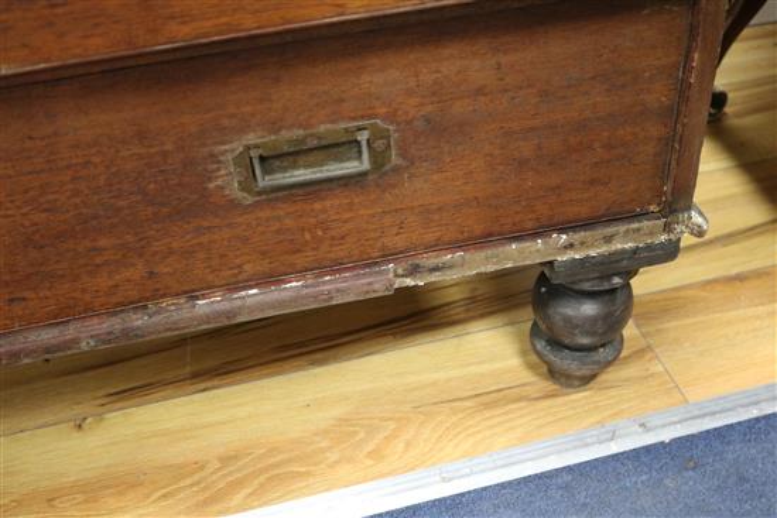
The depth at the spot at pixel <180, 51> is 76.4 centimetres.
The picture puts the bun foot at a depth of 95.5 centimetres.
In camera coordinates, the metal hardware has a depth of 82.9 centimetres.
